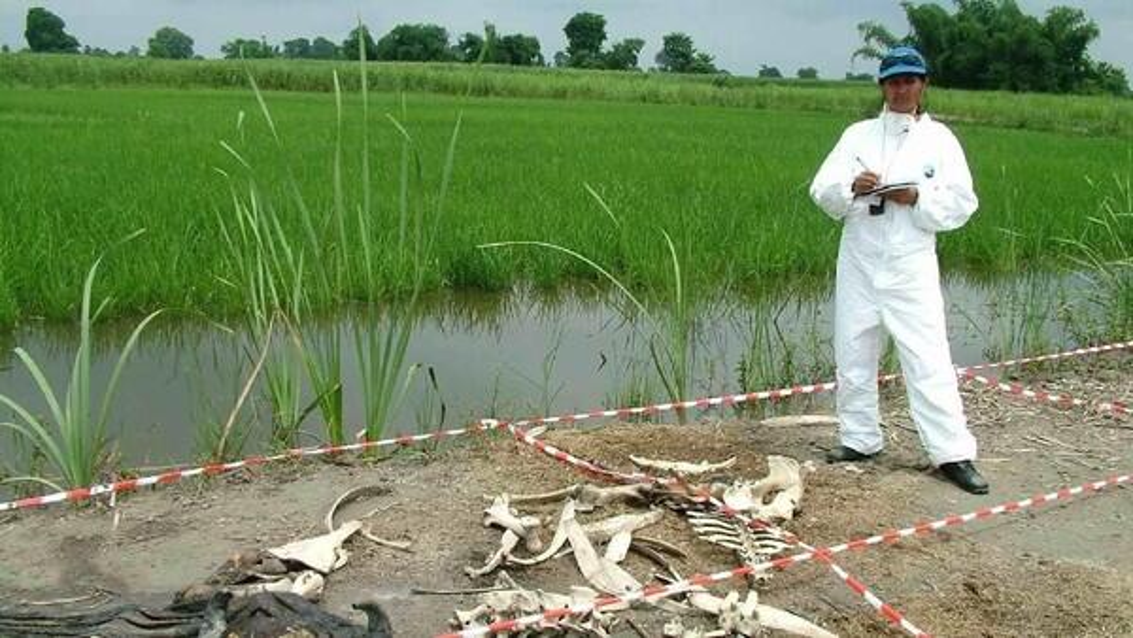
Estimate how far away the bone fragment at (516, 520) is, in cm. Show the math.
Edges: (484, 509), (542, 543)
Physical size ≈ 18.8 cm
Size in pixels = sqrt((542 - 484)^2 + (543 - 509)^2) = 67 px
Focal length ≈ 1180 px
Depth = focal length * physical size / size in pixels = 1180 * 18.8 / 67 = 331.1 cm
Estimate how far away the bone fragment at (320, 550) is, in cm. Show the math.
Edges: (267, 554), (361, 522)
Physical size ≈ 25.8 cm
Size in pixels = sqrt((361 - 267)^2 + (554 - 522)^2) = 99 px
Depth = focal length * physical size / size in pixels = 1180 * 25.8 / 99 = 307.5 cm
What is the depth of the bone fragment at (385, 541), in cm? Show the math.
Edges: (360, 530), (411, 550)
Physical size ≈ 15.0 cm
Size in pixels = sqrt((411 - 360)^2 + (550 - 530)^2) = 55 px
Depth = focal length * physical size / size in pixels = 1180 * 15.0 / 55 = 321.8 cm
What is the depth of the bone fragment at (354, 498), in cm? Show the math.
Edges: (323, 527), (388, 486)
Physical size ≈ 23.7 cm
Size in pixels = sqrt((388 - 323)^2 + (527 - 486)^2) = 77 px
Depth = focal length * physical size / size in pixels = 1180 * 23.7 / 77 = 363.2 cm
